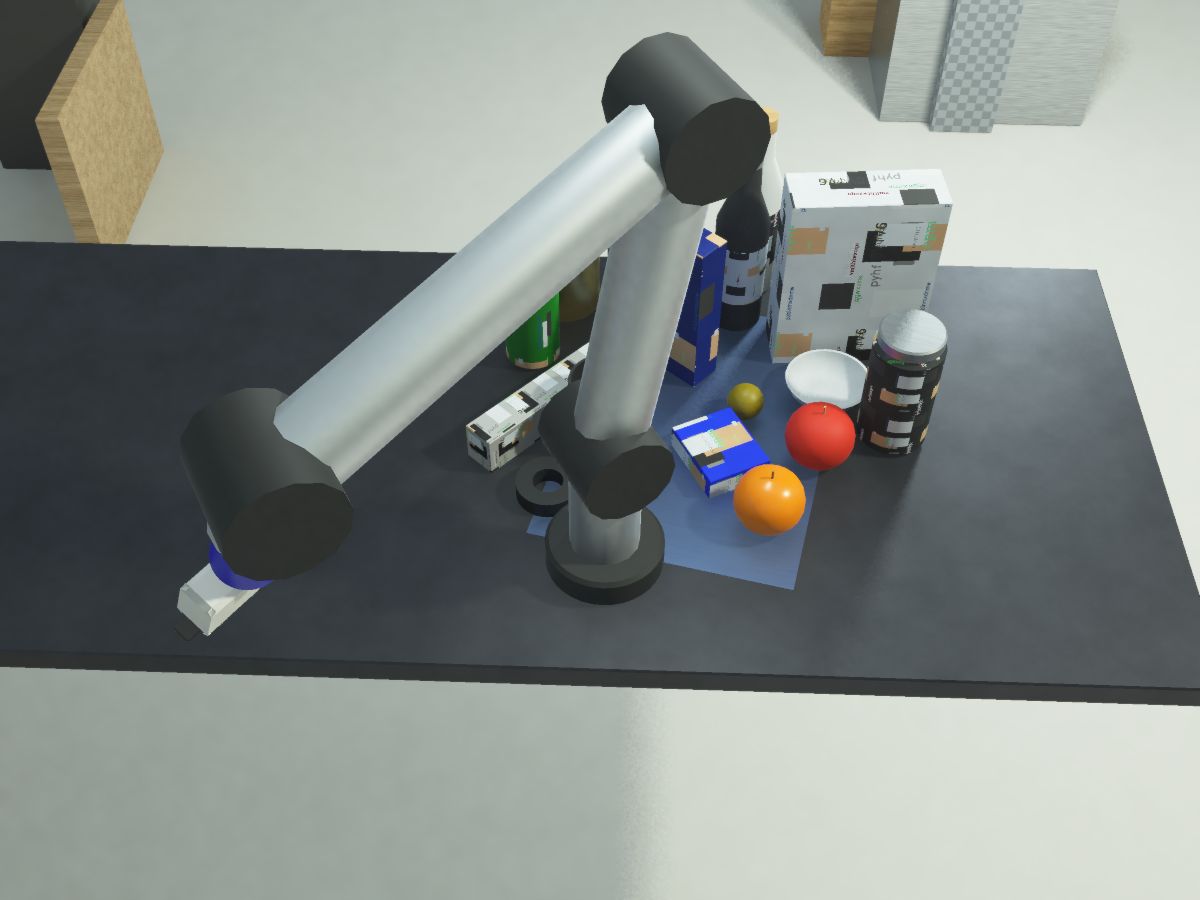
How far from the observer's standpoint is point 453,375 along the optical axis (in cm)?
95.6

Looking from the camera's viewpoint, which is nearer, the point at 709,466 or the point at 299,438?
the point at 299,438

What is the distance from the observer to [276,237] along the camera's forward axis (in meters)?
3.006

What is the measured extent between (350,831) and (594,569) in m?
0.945

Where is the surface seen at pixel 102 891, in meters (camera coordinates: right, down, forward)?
(-0.720, 0.639, 2.000)

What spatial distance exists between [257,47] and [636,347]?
2720 mm

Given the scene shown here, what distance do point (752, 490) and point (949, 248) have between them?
180.4cm

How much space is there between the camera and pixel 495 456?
1439 millimetres

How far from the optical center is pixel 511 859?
80.12 inches

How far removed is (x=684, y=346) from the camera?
150.7 centimetres

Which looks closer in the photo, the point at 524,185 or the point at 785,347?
the point at 785,347

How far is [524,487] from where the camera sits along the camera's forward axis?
1.414m

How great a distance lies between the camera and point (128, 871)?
6.629ft

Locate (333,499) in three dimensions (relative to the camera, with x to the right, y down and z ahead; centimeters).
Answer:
(-17.5, 3.2, 90.6)

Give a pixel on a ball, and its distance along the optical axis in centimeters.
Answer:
[745,401], 147.7 centimeters

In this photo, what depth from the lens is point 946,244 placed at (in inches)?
118.03

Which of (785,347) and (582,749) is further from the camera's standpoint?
(582,749)

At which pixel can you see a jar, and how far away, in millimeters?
(901, 381), 1385 millimeters

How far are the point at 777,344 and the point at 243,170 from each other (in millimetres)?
1987
